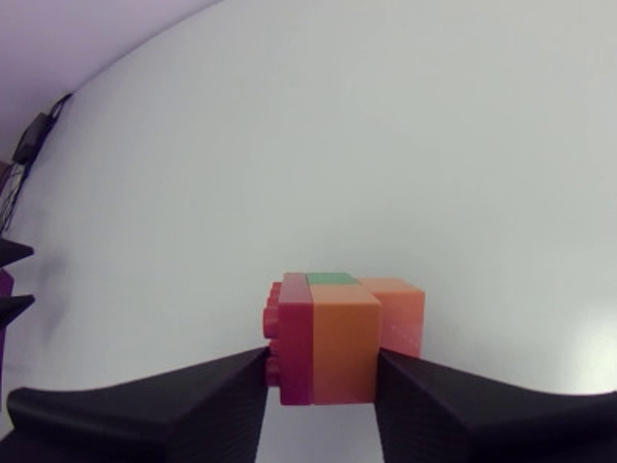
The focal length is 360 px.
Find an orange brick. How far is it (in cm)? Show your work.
Pixel: (345, 304)
Endpoints: (313, 344), (379, 343)
Apparent size = √((379 − 313)² + (344 − 343)²) = 66 px
Actual size ≈ 1.9 cm
Distance = focal length × actual size / apparent size = 360 × 1.9 / 66 = 10.4 cm
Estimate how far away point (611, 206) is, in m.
0.156
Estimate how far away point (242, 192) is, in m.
0.283
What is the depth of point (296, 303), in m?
0.097
